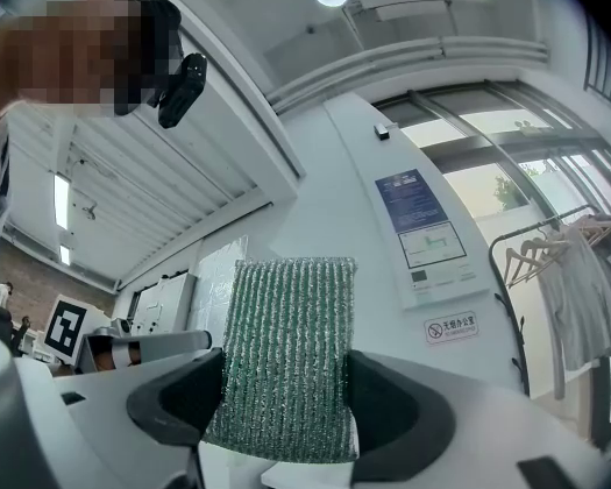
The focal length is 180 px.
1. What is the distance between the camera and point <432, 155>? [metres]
1.45 m.
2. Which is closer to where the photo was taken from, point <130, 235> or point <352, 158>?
Point <352, 158>.
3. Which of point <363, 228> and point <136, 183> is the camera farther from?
Point <136, 183>.
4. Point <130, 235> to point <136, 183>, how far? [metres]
1.05 m.
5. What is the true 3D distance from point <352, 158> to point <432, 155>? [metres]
0.83 m.
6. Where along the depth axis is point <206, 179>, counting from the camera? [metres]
1.51 m.
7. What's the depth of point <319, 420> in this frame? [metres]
0.06 m.
